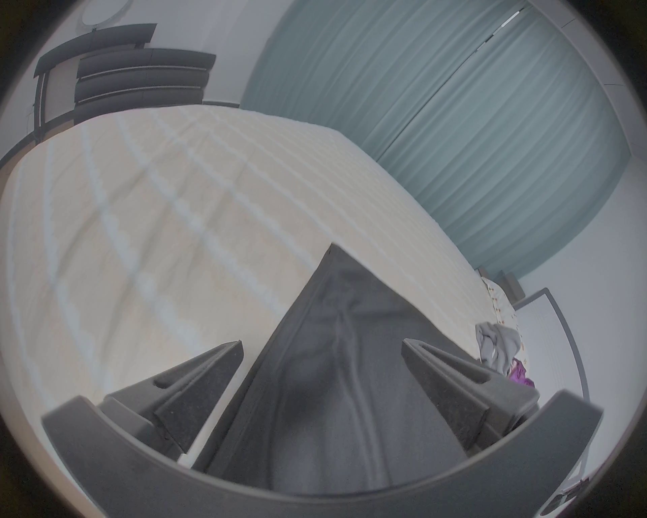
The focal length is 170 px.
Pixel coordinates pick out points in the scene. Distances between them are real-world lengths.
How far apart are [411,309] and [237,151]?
0.424 metres

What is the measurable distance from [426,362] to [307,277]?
0.159 metres

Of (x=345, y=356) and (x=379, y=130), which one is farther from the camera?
(x=379, y=130)

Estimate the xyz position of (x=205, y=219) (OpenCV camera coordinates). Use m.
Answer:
(-0.132, -0.045, 0.173)

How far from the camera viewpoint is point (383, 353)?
191mm

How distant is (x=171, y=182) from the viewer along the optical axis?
0.168 m

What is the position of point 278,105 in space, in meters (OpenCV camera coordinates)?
(-0.433, -1.502, 1.340)

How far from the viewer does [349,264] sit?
25.0cm

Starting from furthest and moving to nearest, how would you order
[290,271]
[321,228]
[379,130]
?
[379,130], [321,228], [290,271]

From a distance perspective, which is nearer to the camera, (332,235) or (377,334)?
(377,334)

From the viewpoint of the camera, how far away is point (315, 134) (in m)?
0.662

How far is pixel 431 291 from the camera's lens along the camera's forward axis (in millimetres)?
377

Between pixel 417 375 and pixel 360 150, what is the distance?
1.182 meters

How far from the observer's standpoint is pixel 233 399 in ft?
0.332

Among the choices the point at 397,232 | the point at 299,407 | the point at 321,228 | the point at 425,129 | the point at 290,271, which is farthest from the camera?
the point at 425,129

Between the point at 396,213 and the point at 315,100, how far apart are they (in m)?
1.413

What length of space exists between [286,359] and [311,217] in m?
0.209

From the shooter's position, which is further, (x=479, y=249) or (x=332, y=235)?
(x=479, y=249)

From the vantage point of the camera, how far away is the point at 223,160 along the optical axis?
244 millimetres

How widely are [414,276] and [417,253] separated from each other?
0.401 ft

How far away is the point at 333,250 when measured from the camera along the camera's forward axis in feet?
0.839

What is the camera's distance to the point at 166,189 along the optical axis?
0.160 m

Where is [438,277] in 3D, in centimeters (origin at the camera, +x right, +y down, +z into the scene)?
(34.3, 5.5, 45.9)
